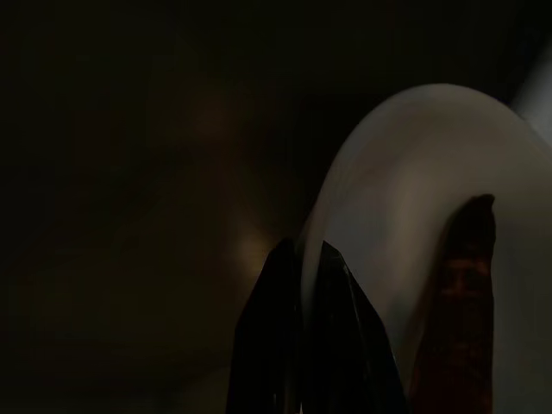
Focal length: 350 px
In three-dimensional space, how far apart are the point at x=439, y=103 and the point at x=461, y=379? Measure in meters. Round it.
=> 0.09
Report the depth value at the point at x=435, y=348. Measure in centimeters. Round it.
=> 12
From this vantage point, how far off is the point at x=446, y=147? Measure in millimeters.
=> 128
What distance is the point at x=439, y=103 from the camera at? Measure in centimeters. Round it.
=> 11
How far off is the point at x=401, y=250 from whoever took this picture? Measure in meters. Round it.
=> 0.14
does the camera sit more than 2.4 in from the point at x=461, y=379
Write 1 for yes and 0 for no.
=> 1
